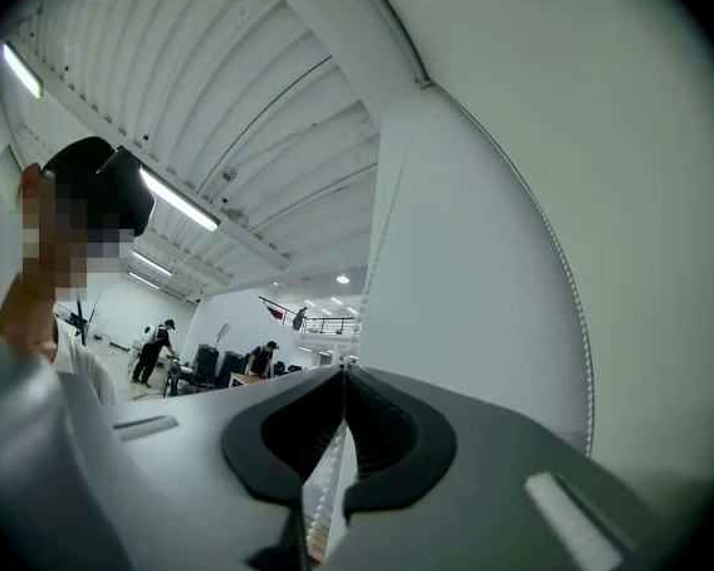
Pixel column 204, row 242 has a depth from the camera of 2.2 m.
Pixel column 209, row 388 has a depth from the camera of 3.2 m.
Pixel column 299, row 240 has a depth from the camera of 2.0 m.
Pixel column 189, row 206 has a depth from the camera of 1.2 m.
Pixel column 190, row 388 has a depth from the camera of 2.8 m.
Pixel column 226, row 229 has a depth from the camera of 1.7 m.
